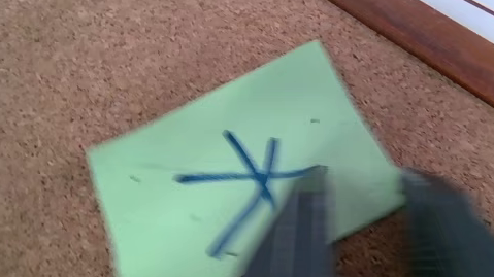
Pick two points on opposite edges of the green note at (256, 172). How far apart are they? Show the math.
Real size ≈ 7.5 cm
Opposite edges: (112, 243), (362, 122)
Size in pixels = sqrt((362 - 112)^2 + (243 - 122)^2) = 278 px
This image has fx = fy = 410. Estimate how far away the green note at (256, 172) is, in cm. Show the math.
Distance from the camera = focal length * real size / size in pixels = 410 * 7.5 / 278 = 11.1 cm
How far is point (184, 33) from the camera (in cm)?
13.6
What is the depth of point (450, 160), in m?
0.110
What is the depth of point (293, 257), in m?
0.067
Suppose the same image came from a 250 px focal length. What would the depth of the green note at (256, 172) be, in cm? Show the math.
Distance from the camera = focal length * real size / size in pixels = 250 * 7.5 / 278 = 6.7 cm
